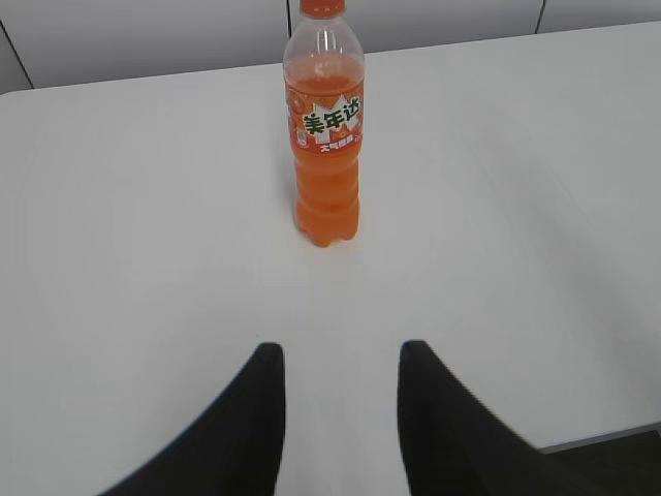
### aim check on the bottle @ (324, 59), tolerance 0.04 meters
no

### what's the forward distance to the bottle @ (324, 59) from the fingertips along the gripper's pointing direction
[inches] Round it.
11 inches

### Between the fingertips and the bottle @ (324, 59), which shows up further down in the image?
the fingertips

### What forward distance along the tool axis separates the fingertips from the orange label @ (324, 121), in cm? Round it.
28 centimeters

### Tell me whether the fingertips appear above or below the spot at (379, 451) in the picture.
above

